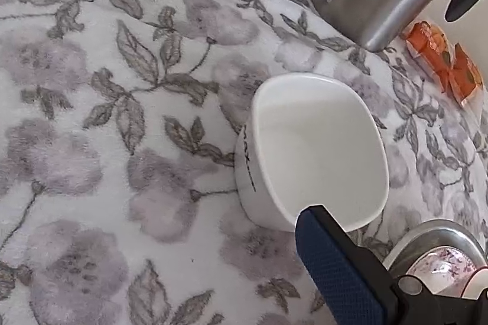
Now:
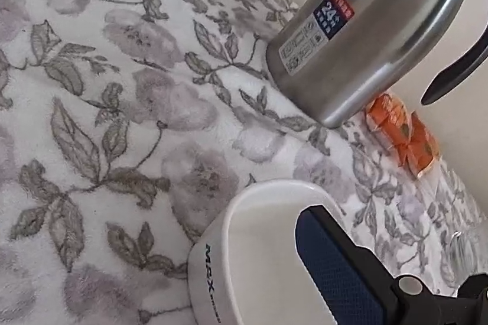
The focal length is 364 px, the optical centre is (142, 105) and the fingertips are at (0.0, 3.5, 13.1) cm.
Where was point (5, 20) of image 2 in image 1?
out of view
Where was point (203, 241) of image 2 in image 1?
[243, 131]
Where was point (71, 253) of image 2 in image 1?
[134, 139]
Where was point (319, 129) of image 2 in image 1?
[358, 50]
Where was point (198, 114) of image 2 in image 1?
[241, 30]
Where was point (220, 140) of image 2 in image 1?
[263, 54]
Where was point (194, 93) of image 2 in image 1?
[237, 14]
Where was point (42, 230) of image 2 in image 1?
[110, 121]
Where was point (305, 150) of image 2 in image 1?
[343, 66]
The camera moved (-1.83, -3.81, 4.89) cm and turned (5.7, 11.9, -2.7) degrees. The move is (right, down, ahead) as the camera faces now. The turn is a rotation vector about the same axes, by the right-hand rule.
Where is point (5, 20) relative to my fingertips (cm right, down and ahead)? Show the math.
In image 1: out of view, so can't triangulate
Depth by eye: about 25.4 cm
Right of the camera: about -10.2 cm
Down from the camera: about -6.4 cm
From the fingertips = (right, down, depth) - fingertips = (-10.2, -6.4, 25.4) - (0.0, 3.5, 13.1) = (-10.2, -9.9, 12.3) cm
Between the fingers? no
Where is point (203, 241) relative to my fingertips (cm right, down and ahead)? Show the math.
In image 1: (243, 131)
Lens distortion: too large to triangulate
Depth by eye: about 19.2 cm
Right of the camera: about 3.4 cm
Down from the camera: about 7.6 cm
From the fingertips = (right, down, depth) - fingertips = (3.4, 7.6, 19.2) - (0.0, 3.5, 13.1) = (3.4, 4.1, 6.1) cm
Between the fingers? no
